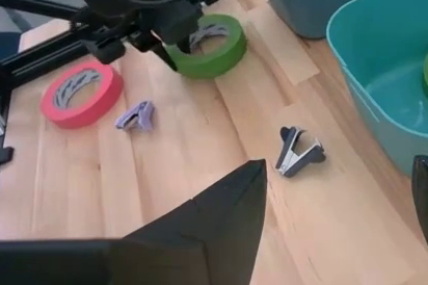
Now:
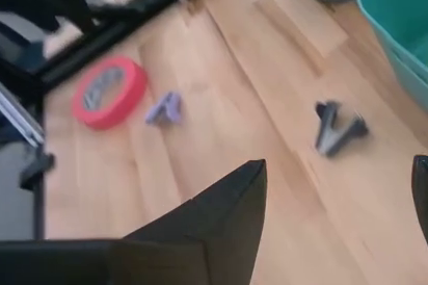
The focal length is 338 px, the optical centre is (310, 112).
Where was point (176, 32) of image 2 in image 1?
hidden
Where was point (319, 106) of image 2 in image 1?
[284, 129]
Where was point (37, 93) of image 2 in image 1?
[6, 86]
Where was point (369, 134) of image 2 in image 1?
[326, 160]
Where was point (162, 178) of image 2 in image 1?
[125, 183]
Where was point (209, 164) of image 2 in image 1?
[173, 174]
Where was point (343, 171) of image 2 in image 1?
[299, 191]
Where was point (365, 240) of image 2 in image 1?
[311, 256]
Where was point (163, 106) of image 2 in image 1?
[135, 113]
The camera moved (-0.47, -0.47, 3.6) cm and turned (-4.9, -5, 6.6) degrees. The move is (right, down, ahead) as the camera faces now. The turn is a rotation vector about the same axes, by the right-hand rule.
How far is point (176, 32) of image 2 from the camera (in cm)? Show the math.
Same point in image 1: hidden, so can't triangulate
Estimated depth ≈ 55.2 cm
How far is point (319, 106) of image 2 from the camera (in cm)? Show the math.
Same point in image 1: (284, 129)
Lens distortion: small
Corrected for the turn = (284, 129) rotated by (4.9, 5, -6.6) degrees = (314, 101)
Shift in x = 314 − 319 = -5 px, too small to triangulate
Estimated depth ≈ 34.6 cm
